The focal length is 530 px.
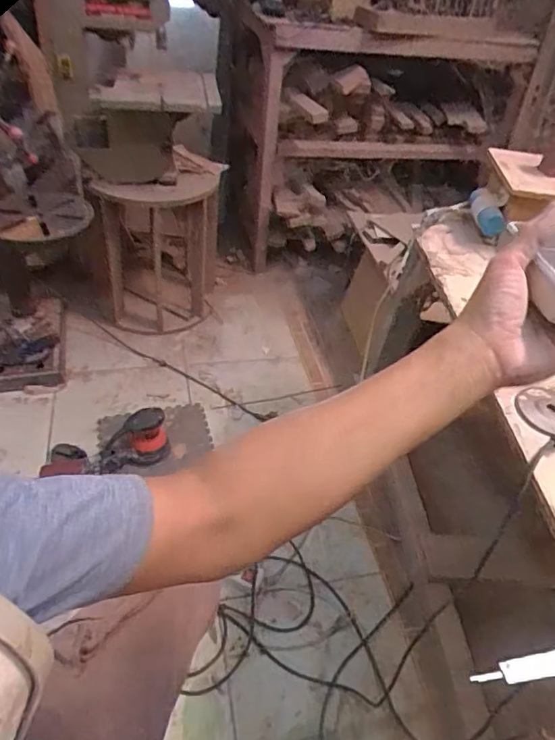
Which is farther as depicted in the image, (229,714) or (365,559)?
(365,559)

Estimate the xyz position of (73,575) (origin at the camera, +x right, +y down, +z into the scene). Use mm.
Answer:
(-117, 117, 301)

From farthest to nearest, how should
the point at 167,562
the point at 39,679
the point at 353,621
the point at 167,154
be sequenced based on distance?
the point at 167,154 > the point at 353,621 > the point at 167,562 > the point at 39,679

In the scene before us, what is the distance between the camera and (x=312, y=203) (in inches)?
78.75

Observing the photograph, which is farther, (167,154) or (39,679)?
(167,154)

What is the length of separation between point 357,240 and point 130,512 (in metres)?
1.901

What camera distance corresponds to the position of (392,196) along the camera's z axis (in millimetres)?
2201

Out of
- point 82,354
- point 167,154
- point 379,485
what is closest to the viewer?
point 379,485

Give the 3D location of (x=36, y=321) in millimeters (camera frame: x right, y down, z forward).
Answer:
(-781, -159, 1707)

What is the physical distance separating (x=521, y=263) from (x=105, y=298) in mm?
1675

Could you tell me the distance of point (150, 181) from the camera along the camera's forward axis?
5.089ft

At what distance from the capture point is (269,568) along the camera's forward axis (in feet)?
3.955

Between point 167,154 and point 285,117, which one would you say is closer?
point 167,154

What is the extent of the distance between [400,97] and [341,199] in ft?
1.290

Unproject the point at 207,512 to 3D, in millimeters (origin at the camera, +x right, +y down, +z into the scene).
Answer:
(-48, 99, 364)

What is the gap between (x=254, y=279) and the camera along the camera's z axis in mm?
2088

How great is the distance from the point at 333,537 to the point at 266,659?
0.313 meters

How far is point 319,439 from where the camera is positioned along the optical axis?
15.84 inches

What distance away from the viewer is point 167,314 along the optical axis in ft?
6.214

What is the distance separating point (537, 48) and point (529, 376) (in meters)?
1.839

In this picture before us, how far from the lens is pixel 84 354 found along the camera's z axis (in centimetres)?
167.4

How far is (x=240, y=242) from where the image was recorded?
2065 mm

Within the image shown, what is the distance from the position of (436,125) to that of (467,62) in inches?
9.73
